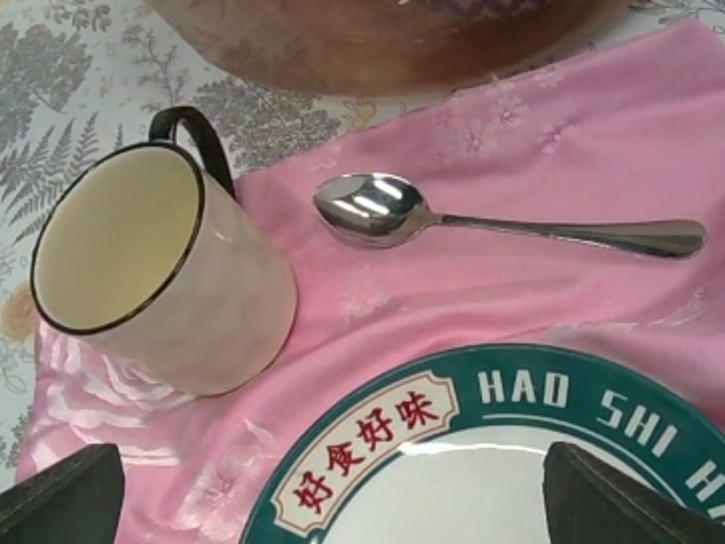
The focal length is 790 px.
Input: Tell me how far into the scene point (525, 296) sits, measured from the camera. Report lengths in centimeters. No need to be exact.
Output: It's roughly 32 centimetres from the lens.
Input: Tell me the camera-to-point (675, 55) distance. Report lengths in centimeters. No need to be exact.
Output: It's about 33 centimetres away.
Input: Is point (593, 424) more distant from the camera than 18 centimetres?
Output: Yep.
